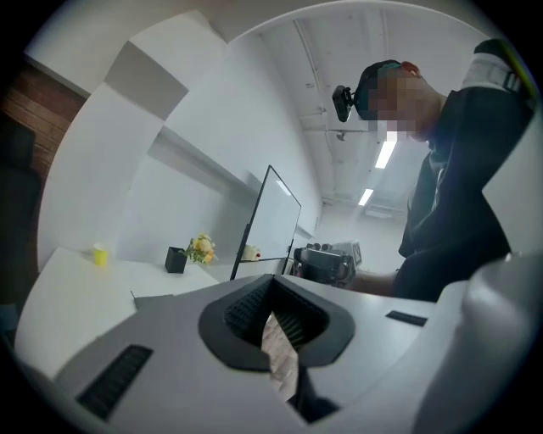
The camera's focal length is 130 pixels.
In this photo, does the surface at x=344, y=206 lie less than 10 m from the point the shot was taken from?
yes

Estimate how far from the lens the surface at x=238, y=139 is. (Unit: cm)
95 cm

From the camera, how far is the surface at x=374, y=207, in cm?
405 cm

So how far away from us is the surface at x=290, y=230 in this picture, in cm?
192 cm

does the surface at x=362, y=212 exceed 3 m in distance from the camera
yes

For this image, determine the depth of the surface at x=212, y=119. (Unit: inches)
28 in

